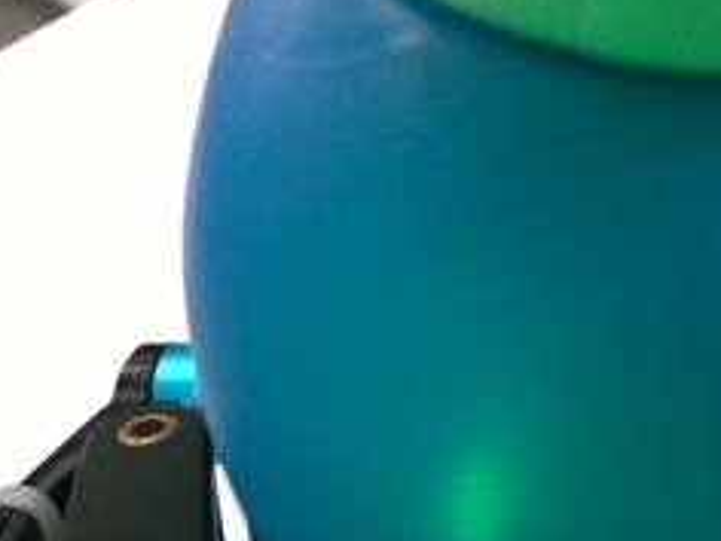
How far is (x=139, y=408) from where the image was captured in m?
0.089

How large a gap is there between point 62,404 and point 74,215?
0.089 metres

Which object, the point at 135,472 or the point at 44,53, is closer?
the point at 135,472

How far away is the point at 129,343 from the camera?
0.812 feet

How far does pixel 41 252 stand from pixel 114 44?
0.136m

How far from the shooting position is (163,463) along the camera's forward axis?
7.7cm

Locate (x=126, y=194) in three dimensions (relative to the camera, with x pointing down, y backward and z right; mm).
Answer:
(-32, -293, -97)

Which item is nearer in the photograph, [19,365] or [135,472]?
[135,472]

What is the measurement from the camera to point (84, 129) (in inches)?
12.70

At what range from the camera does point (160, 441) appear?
0.081 m

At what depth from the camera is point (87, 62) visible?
0.354 meters

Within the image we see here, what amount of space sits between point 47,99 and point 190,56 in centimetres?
7.0

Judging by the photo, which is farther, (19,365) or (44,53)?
(44,53)

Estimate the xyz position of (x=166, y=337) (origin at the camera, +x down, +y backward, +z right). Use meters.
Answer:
(0.024, -0.246, -0.068)

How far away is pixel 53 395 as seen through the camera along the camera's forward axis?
0.781ft

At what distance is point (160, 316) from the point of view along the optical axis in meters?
0.252

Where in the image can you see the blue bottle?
(649, 346)
